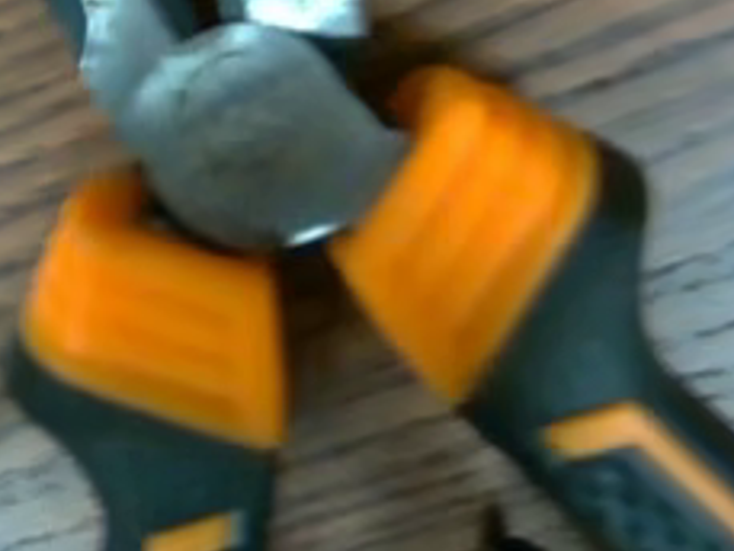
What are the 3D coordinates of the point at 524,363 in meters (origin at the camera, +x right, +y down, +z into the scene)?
(0.010, 0.006, 0.075)

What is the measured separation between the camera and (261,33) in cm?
6.9

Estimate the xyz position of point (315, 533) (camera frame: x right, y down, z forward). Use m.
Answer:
(-0.005, 0.024, 0.102)

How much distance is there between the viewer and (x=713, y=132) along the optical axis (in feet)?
0.303

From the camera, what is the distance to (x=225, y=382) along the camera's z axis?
0.073 m

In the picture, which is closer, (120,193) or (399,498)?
(120,193)

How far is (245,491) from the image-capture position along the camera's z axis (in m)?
0.076

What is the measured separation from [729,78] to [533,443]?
0.035 metres

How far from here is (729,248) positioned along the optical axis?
9.6cm

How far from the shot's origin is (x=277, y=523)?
0.101 metres

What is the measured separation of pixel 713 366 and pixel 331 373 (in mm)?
33

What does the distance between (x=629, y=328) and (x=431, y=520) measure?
3.4 cm

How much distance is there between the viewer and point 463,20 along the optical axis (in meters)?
0.086

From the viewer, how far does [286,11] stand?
6.9cm

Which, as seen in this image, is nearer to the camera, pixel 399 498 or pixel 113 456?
pixel 113 456

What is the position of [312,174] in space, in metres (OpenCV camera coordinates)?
(-0.004, -0.007, 0.073)

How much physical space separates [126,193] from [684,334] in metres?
0.051

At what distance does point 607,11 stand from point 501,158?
22 millimetres

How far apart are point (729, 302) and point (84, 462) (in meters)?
0.057

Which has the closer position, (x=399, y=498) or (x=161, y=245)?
(x=161, y=245)

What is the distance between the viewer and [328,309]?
93mm
